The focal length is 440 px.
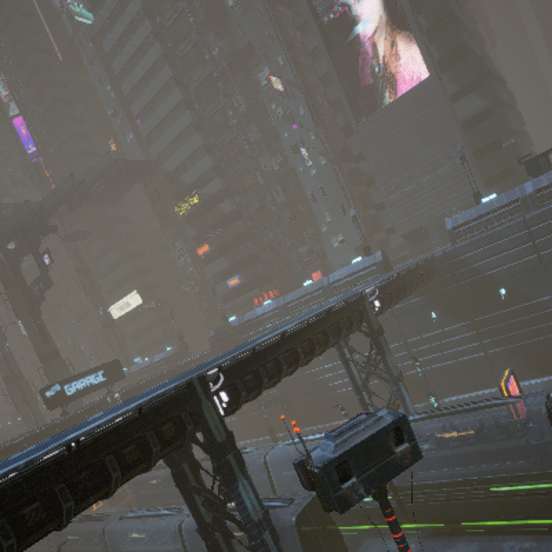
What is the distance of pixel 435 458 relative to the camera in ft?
73.6

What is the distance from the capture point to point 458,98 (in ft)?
152

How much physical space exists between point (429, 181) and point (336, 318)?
2944 cm

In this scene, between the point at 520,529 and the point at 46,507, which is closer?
the point at 46,507

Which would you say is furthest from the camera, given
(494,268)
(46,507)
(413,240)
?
(413,240)

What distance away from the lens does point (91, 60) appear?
70.7 metres

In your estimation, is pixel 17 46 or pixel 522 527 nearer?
pixel 522 527

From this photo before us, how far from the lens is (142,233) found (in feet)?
263

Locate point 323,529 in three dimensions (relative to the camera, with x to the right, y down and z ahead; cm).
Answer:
(210, 1122, 1804)

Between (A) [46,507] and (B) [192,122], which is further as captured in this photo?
(B) [192,122]

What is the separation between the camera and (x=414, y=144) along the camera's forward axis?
45975 millimetres

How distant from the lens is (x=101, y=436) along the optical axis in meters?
11.0

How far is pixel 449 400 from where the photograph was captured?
118 feet

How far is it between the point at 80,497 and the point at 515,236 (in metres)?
32.0

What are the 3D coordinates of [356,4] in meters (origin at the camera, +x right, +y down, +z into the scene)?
(11.07, -35.69, 64.86)

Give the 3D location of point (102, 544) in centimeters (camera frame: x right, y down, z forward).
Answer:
(-1163, 1806, 2790)

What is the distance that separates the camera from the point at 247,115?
192 ft

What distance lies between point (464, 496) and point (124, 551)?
2152 cm

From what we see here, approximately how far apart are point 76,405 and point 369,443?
4858 cm

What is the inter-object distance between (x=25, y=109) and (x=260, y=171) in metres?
47.6

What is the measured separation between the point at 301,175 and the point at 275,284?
13.8 metres

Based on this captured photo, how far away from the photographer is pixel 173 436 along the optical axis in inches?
512

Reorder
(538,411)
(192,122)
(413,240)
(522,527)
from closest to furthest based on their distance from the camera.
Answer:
1. (522,527)
2. (538,411)
3. (413,240)
4. (192,122)
